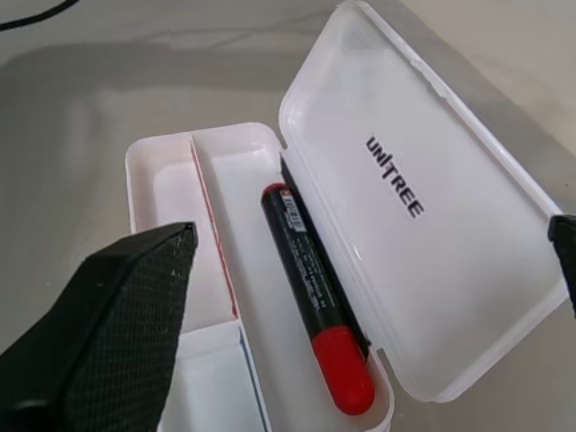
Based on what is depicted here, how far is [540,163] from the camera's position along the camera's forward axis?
33.0cm

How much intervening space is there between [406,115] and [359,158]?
0.035 metres

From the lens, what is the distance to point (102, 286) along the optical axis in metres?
0.072

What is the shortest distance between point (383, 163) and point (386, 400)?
100 millimetres

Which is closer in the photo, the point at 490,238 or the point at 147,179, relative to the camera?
the point at 490,238

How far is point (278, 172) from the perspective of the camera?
0.981ft

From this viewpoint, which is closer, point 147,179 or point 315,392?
point 315,392

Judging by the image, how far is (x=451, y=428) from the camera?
7.68 inches

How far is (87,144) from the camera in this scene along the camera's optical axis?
0.322m

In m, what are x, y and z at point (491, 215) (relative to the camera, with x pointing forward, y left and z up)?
(0.175, -0.070, 0.000)

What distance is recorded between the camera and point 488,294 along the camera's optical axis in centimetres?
17.3

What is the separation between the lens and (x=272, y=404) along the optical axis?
0.203m

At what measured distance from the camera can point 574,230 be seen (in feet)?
0.297

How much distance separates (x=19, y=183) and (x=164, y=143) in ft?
0.265

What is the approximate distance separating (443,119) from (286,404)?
12.6 cm

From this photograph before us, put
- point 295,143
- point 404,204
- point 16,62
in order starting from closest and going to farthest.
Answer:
point 404,204, point 295,143, point 16,62

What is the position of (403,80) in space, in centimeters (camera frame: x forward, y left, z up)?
(22.3, -5.0, 5.9)

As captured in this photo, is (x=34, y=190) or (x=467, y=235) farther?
(x=34, y=190)

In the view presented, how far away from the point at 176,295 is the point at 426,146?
14.2 cm

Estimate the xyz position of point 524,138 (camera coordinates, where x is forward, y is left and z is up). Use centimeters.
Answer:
(35.0, -16.5, 5.4)

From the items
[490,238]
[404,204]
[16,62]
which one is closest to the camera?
[490,238]

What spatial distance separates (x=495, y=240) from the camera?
6.81 inches
